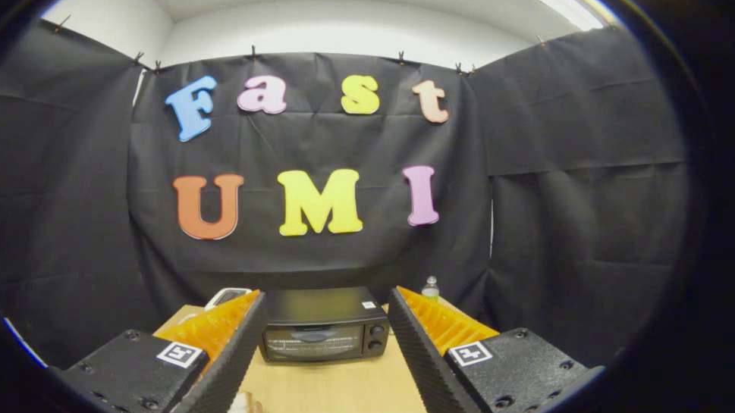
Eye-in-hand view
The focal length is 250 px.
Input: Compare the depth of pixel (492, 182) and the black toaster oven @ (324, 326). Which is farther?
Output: Between the black toaster oven @ (324, 326) and pixel (492, 182), the one that lies farther from the camera is pixel (492, 182).
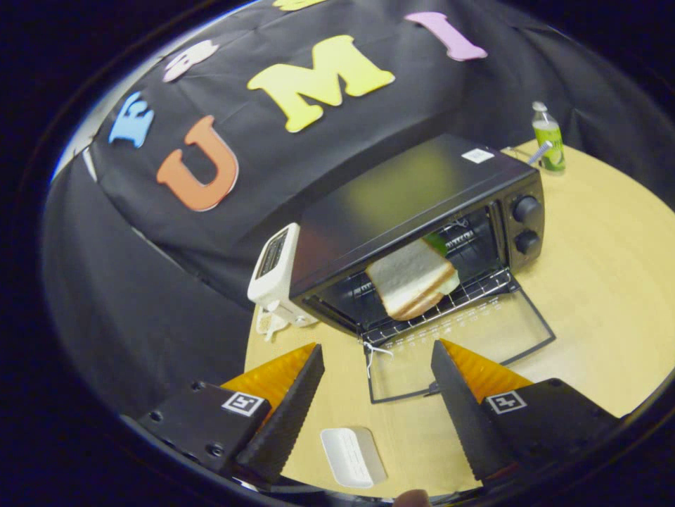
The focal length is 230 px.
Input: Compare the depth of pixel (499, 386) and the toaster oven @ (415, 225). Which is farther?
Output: Between the toaster oven @ (415, 225) and pixel (499, 386), the one that lies farther from the camera is the toaster oven @ (415, 225).
